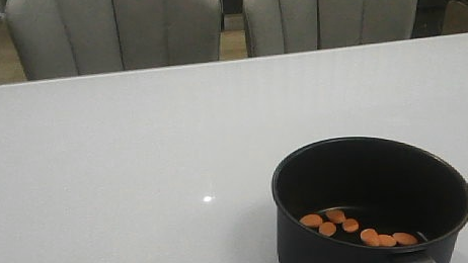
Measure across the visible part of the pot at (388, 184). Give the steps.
True span: about 14.7 cm
Opposite edges: (278, 226), (463, 226)
Span in the image = 463 - 278 = 185 px
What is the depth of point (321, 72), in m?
0.856
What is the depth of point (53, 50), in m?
1.125
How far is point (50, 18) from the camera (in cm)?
110.6
